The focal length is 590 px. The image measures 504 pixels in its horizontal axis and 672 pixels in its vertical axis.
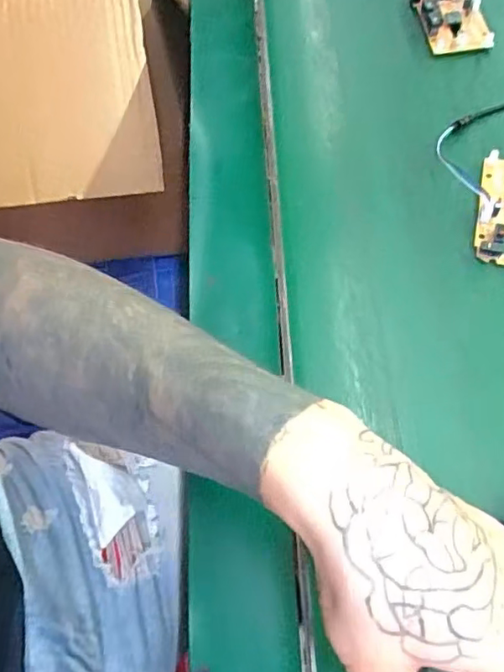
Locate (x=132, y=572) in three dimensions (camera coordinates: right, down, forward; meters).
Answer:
(-0.089, 0.177, 0.442)

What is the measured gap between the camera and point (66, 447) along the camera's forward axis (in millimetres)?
473

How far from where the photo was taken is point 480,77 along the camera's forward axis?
41.6 centimetres

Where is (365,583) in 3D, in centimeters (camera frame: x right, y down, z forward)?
(3.8, 8.2, 19.3)

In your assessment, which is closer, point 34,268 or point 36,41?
point 34,268

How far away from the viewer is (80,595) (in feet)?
1.320

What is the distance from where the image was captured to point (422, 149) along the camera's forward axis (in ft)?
1.285

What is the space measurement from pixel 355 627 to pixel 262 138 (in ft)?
0.994

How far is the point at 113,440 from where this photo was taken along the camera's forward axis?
0.861 ft

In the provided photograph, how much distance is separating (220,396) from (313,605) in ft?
0.404

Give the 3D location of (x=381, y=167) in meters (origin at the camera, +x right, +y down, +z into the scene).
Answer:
(0.089, -0.116, 0.402)

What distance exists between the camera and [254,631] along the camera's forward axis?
26.8 centimetres

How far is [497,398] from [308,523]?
159mm

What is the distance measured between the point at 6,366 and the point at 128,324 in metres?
0.060

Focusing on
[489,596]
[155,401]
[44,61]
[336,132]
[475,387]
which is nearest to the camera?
[489,596]

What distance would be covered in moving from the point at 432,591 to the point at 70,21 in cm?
50.8

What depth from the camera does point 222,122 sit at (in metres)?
0.424

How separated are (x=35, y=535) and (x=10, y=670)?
103 mm

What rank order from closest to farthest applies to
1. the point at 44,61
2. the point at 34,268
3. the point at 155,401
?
the point at 155,401 → the point at 34,268 → the point at 44,61

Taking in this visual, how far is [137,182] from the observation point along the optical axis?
0.502 meters

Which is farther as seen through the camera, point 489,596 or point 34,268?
point 34,268

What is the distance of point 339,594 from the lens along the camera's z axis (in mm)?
199

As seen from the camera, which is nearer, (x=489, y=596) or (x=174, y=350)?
(x=489, y=596)
